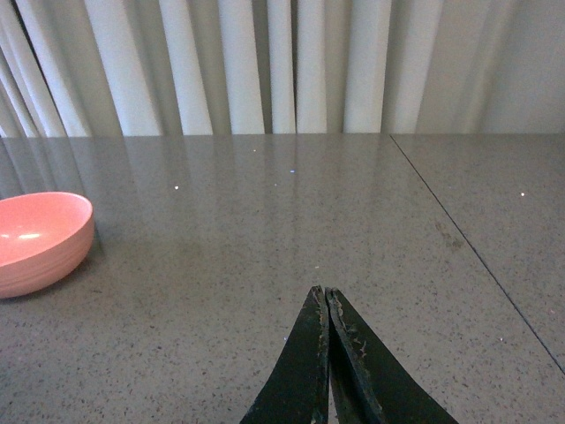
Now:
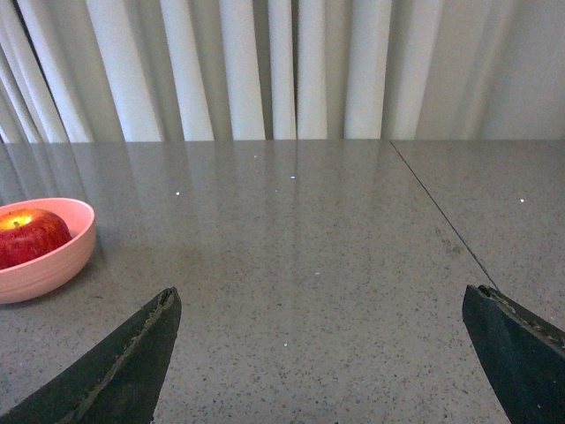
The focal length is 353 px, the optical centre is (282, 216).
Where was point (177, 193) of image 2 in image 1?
[176, 188]
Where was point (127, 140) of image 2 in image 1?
[125, 134]
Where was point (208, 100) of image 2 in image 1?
[207, 94]
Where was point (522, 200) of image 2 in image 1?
[522, 194]
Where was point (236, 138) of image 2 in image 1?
[235, 132]
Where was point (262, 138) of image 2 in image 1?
[261, 132]
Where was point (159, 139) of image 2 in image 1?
[157, 133]
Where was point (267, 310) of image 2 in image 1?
[266, 304]
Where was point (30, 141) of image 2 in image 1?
[27, 136]
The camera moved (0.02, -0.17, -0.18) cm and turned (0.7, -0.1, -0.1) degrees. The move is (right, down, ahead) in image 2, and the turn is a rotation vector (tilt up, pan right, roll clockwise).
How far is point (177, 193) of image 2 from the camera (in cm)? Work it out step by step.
Match in image 1: (176, 188)
Lens distortion: small
Corrected for the turn = (176, 188) rotated by (-0.7, 0.1, 0.1) degrees = (177, 192)
Parallax in y = 192 − 193 = -1 px, too small to triangulate
Depth ≈ 50.7 cm
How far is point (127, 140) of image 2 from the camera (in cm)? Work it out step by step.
Match in image 1: (125, 134)
Lens distortion: small
Corrected for the turn = (125, 134) rotated by (-0.7, 0.1, 0.1) degrees = (126, 138)
Parallax in y = 138 − 140 = -2 px, too small to triangulate
Depth ≈ 71.4 cm
